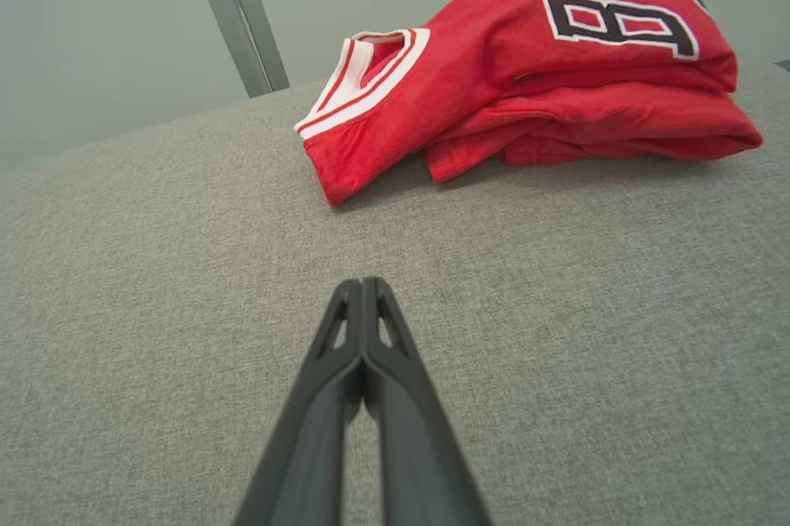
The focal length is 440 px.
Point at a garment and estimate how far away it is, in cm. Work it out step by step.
Location: (533, 63)
Edge pixels: (296, 125), (727, 41)
Size in the image = √((727 - 296)² + (125 - 41)²) = 439 px
Actual size ≈ 21.2 cm
Distance = focal length · actual size / size in the image = 440 · 21.2 / 439 = 21.2 cm
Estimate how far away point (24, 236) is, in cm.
31.6
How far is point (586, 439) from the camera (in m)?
0.147
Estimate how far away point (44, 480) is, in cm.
17.6
